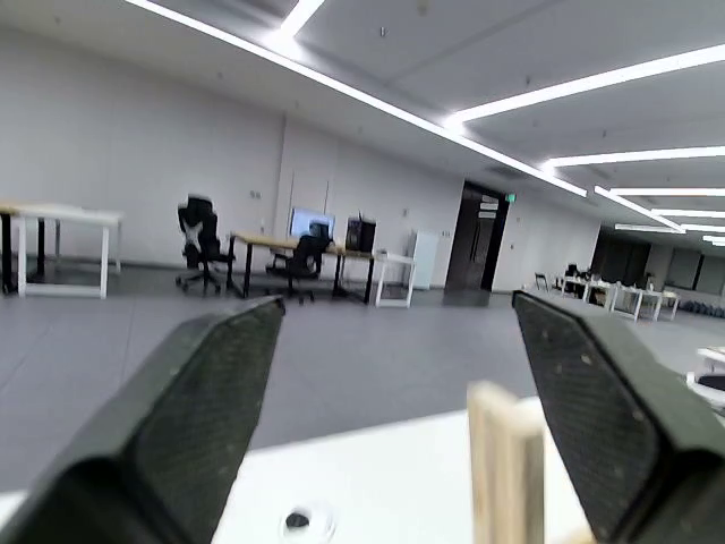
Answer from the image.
Operator: Give me the range from the camera to the spot at column 145, row 408.
Robot: 5.1 centimeters
Operator: Looking at this photo, is the spot at column 651, row 407 or the spot at column 256, row 320 farther from where the picture was taken?
Robot: the spot at column 256, row 320
Operator: Find the distance between the spot at column 216, row 438 and the camera.
Robot: 6.6 centimeters
